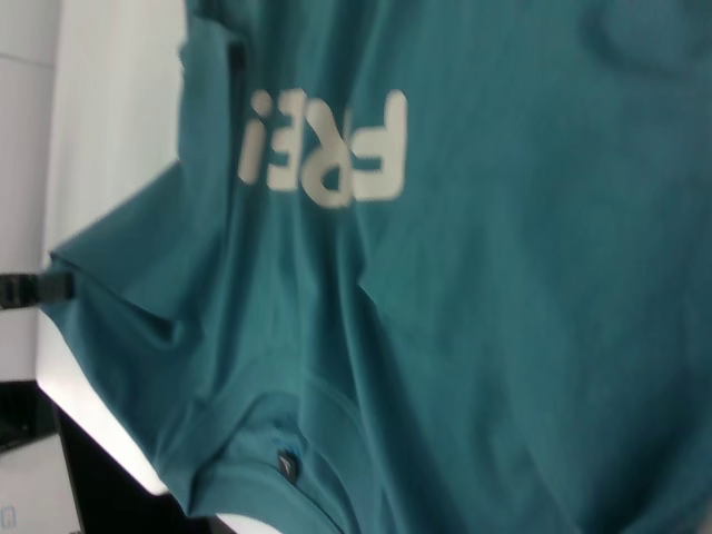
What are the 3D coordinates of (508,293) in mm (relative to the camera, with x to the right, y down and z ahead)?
(52, 8, 239)

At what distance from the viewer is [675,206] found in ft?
0.638

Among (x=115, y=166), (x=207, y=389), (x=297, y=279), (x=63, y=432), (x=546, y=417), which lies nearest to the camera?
(x=546, y=417)

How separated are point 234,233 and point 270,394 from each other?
3.69 inches

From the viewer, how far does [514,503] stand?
240 mm

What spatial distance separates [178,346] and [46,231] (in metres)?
0.461

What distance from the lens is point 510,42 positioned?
0.806 ft

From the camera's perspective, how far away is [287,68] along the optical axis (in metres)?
0.373

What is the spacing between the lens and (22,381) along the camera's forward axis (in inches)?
32.78

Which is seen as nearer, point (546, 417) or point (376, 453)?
point (546, 417)

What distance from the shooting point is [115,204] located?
2.005 feet

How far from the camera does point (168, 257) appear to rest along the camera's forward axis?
425mm

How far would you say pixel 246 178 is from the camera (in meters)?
0.383

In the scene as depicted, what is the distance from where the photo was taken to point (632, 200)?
20.4 cm

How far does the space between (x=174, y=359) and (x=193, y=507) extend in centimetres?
9.2

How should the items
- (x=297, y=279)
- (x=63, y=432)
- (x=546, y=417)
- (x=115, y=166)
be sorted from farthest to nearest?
(x=63, y=432) → (x=115, y=166) → (x=297, y=279) → (x=546, y=417)

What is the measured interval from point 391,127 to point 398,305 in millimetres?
79

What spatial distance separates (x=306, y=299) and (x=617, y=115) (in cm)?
17.4

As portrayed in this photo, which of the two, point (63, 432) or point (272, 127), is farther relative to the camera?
point (63, 432)

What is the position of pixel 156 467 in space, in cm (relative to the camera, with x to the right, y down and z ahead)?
(-12.9, 12.5, 42.6)

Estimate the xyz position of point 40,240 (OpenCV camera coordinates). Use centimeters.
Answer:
(-40.1, -3.5, 84.8)

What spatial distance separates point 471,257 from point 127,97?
1.463 ft

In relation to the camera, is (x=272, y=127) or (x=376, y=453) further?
(x=272, y=127)
